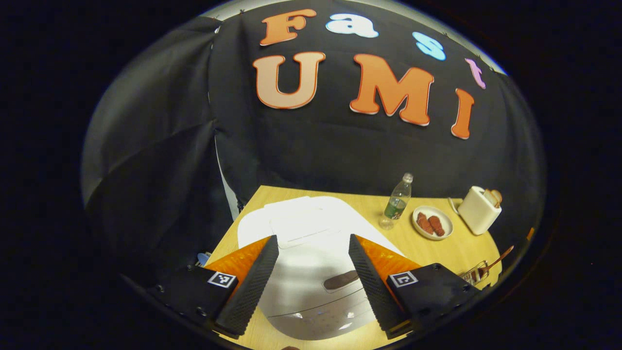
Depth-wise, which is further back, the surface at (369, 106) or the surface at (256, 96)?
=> The surface at (256, 96).
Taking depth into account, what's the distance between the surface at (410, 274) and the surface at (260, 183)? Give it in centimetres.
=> ~85.3 cm.
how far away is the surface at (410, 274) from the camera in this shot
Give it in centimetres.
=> ~6.2 cm.
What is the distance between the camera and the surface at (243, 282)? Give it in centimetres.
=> ~6.8 cm.
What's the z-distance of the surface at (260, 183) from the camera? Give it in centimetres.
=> ~84.5 cm.
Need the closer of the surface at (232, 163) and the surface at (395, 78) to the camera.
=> The surface at (395, 78).
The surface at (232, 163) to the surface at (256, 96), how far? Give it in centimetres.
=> ~44.3 cm.
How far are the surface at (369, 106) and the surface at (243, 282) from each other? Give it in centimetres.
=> ~62.8 cm.
